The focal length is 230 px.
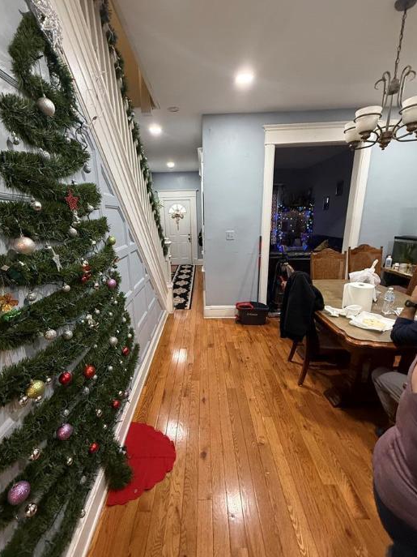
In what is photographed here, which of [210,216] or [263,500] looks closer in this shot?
[263,500]

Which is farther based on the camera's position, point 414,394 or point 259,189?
point 259,189

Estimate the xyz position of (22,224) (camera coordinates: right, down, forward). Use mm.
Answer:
(-588, -167, 693)

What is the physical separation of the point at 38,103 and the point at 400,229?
3.93m

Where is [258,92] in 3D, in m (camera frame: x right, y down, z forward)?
(0.50, -1.90, 2.41)

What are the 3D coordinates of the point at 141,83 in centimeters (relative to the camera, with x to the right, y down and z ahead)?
(-72, -206, 244)

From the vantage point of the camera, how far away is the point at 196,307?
388cm

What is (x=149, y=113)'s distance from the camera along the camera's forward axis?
2.76 meters

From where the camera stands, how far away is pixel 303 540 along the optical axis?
1.07 meters

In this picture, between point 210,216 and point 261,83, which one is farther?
point 210,216

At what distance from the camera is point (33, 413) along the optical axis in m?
0.71

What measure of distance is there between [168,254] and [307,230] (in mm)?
4459

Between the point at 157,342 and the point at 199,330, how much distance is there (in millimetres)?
618

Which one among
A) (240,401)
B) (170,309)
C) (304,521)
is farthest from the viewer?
(170,309)

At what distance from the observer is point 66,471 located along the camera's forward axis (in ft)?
2.77

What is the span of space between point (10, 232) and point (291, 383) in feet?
7.37

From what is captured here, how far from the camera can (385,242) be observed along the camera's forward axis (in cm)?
322

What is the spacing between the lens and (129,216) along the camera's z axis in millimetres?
1898

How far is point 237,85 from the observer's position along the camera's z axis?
2.25 meters

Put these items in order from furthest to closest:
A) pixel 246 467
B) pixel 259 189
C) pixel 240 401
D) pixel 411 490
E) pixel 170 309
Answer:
pixel 170 309 > pixel 259 189 > pixel 240 401 > pixel 246 467 > pixel 411 490

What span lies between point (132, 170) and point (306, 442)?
7.96 feet

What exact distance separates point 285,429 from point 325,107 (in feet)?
11.2

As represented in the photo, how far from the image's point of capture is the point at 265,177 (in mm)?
2994
